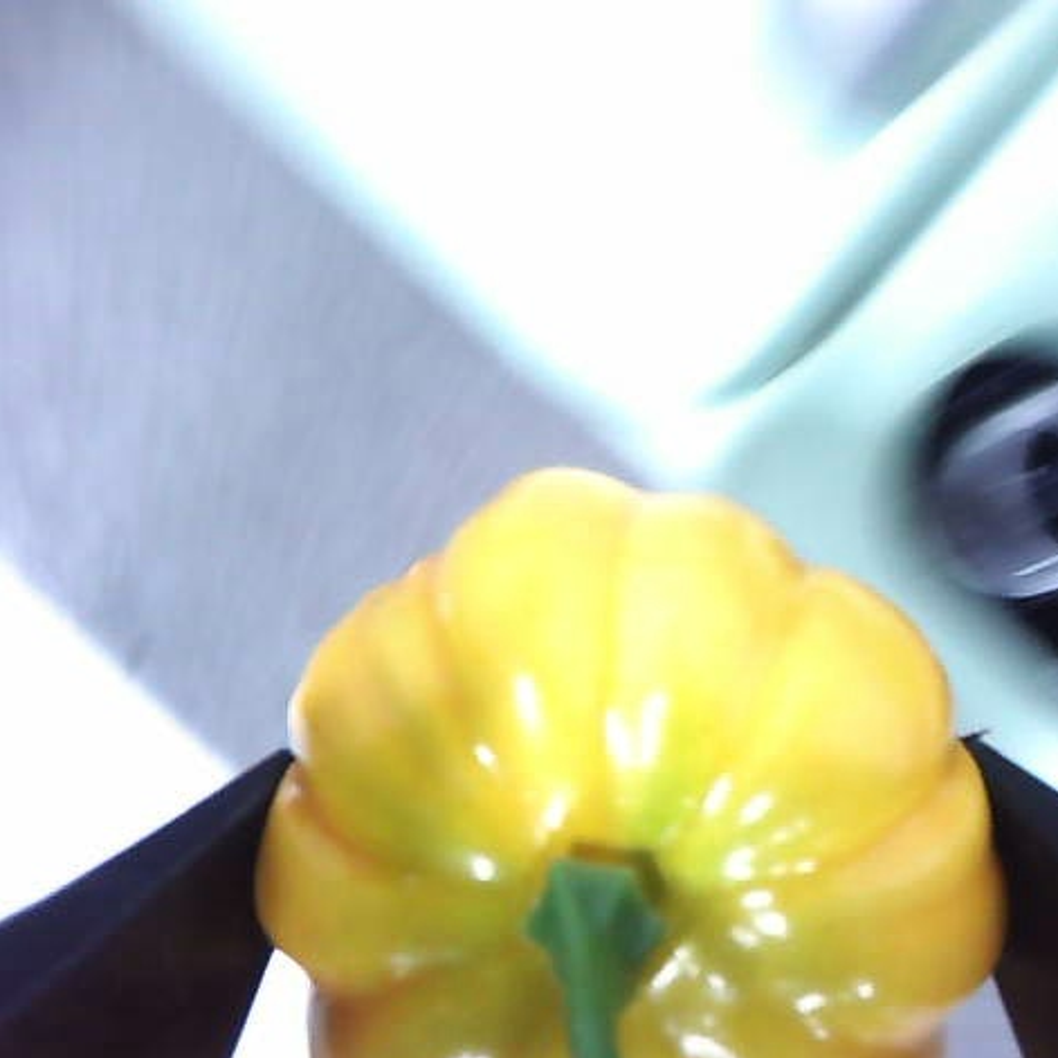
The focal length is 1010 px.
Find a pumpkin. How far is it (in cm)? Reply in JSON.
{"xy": [630, 789], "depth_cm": 9.3}
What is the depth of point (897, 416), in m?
0.190
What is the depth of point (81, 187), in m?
0.269
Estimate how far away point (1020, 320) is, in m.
0.185
